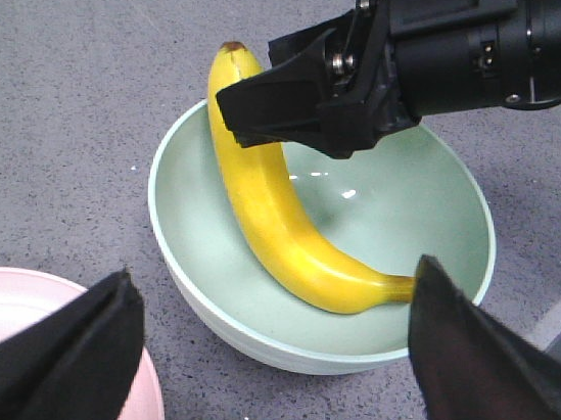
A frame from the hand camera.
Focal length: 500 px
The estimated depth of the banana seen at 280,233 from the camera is 29 centimeters.
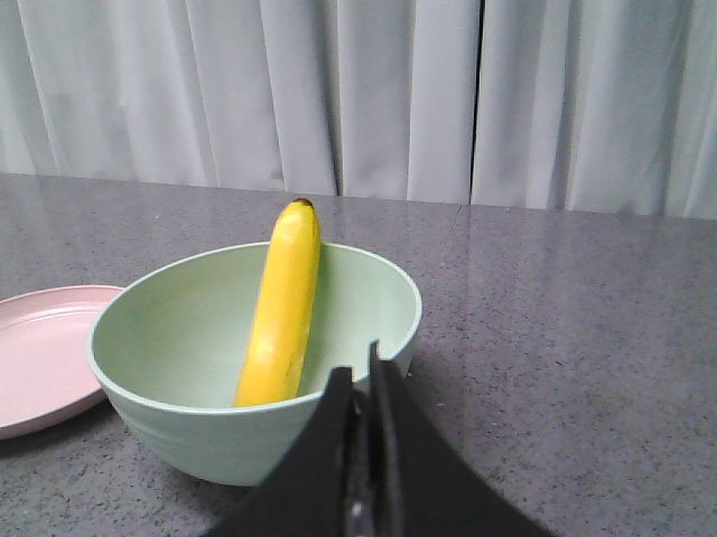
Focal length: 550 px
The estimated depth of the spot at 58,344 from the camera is 48 centimeters.
